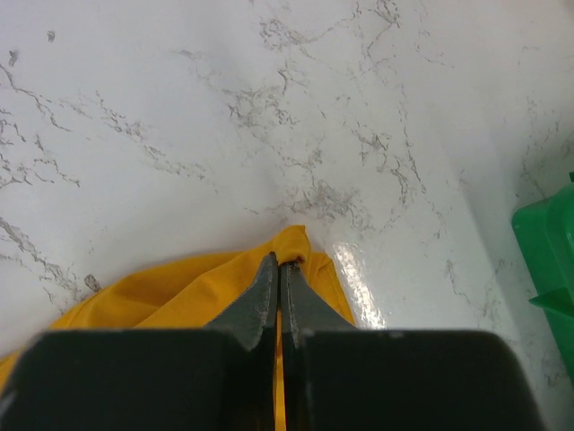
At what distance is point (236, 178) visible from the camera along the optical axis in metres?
0.209

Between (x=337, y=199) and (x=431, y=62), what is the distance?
9.8cm

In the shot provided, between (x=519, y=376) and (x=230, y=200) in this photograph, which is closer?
(x=519, y=376)

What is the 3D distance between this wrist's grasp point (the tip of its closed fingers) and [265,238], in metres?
0.062

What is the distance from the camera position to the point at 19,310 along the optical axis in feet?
0.701

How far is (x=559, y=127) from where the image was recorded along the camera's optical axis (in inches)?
8.07

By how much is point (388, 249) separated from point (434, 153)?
0.063m

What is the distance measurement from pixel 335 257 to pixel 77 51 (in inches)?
7.81

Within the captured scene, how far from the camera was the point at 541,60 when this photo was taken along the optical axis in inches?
8.04

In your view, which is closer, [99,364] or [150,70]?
[99,364]

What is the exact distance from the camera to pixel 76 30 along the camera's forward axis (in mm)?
208

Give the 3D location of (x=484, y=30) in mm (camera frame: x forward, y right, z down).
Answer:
(204, 118, -109)

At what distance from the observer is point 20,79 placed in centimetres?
21.0

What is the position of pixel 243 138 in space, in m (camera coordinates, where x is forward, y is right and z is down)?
(0.208, -0.025, -0.046)

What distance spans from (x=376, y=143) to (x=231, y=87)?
0.301ft

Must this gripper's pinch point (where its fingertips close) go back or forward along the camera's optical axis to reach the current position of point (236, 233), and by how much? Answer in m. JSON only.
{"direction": "forward", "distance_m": 0.061}

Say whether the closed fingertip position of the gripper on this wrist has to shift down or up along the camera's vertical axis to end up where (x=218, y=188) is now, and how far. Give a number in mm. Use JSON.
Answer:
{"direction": "up", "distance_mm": 37}

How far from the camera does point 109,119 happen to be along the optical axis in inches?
8.24

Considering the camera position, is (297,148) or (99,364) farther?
(297,148)

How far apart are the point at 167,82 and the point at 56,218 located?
4.20 inches

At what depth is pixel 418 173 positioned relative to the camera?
207 millimetres

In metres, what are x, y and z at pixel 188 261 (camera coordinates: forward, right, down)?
(0.205, -0.057, 0.027)

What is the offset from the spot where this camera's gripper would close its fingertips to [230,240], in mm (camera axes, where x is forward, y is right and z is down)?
(61, -31, -6)

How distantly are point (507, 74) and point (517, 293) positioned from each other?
13.0 centimetres

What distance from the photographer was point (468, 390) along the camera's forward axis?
1.19 inches
